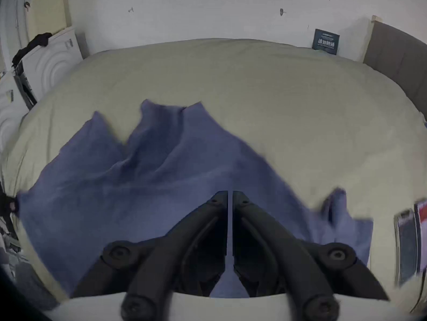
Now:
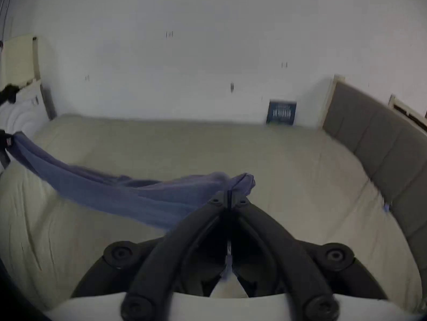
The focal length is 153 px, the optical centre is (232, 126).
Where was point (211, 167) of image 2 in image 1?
[276, 62]
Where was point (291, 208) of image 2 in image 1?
[358, 99]
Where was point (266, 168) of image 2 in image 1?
[326, 70]
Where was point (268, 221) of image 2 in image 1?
on the gripper
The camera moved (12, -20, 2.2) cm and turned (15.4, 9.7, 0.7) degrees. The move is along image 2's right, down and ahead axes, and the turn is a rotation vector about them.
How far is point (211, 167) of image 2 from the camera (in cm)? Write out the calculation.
In image 1: (276, 62)
Lens distortion: too large to triangulate
Estimated depth ~ 46.4 cm
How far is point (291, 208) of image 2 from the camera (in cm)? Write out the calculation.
In image 1: (358, 99)
Lens distortion: too large to triangulate
Estimated depth ~ 34.9 cm
